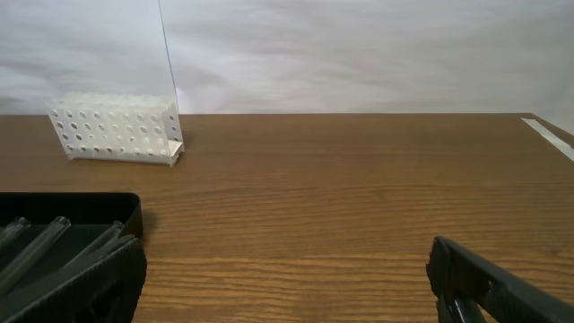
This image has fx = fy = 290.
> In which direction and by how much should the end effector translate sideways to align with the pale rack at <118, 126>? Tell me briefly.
27.3 cm to the left, approximately.
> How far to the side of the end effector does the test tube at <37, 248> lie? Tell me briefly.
About 27.6 cm to the left, I think.
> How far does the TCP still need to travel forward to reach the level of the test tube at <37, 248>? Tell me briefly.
Estimated 12.4 cm.
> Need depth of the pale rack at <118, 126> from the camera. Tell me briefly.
Estimated at 43.6 cm.
